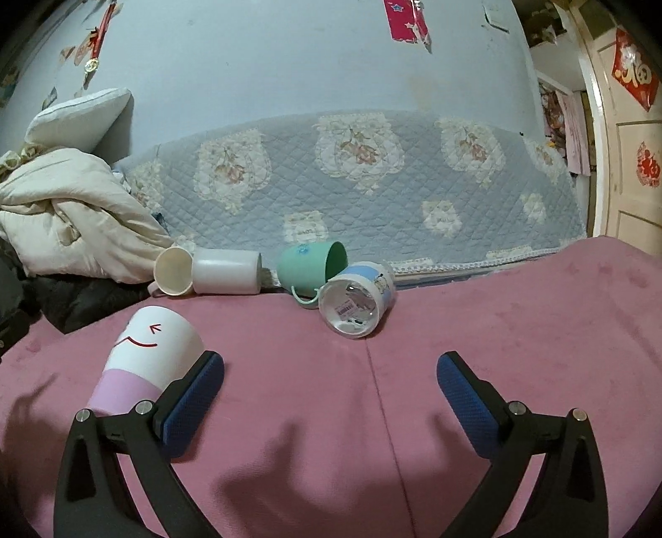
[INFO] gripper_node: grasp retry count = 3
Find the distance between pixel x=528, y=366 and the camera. The camera is separated from pixel x=528, y=366 by 0.176m.
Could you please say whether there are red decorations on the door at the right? Yes, there are red decorations on the door.
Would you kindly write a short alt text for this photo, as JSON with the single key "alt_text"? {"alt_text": "Several cups lying on a pink cover in front of a floral quilted panel, with two dark gripper fingers in the foreground"}
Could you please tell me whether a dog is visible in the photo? No, there isn't one.
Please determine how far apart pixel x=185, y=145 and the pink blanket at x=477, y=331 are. The vector from pixel x=185, y=145 to the pink blanket at x=477, y=331 has a length of 0.702m.
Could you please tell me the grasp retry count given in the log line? 3
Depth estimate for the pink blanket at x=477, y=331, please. Measured from the camera, the pink blanket at x=477, y=331 is 0.254m away.
